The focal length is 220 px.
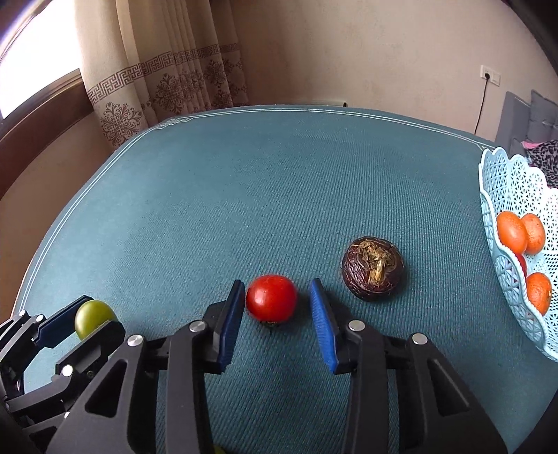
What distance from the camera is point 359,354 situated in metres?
0.062

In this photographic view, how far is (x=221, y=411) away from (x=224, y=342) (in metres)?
0.061

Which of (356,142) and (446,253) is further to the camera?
(356,142)

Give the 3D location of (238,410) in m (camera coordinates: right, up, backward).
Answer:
(-0.022, -0.100, -0.087)

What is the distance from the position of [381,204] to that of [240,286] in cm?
13.2

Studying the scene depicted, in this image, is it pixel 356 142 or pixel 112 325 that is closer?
pixel 112 325

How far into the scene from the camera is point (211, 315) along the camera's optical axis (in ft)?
0.287

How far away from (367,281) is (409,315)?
0.042m

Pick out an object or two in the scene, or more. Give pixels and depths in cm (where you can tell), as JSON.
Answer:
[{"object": "curtain", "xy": [167, 77], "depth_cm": 46.5}, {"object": "light blue lattice basket", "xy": [491, 233]}, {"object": "red tomato", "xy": [271, 298], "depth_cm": 10.7}, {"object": "dark brown wrinkled fruit", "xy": [372, 268], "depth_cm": 10.9}]

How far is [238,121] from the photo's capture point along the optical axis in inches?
12.63

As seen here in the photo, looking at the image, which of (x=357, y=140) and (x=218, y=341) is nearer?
(x=218, y=341)

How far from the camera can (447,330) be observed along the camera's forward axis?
9.4 cm

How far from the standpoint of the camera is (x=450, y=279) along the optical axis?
0.376 ft

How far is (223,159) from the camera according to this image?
0.237 metres

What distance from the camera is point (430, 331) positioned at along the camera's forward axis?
9.7cm

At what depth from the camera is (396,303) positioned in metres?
0.114

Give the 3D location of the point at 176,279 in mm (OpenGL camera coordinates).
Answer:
(-74, -36, -144)

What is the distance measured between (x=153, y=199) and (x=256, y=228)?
0.131 m
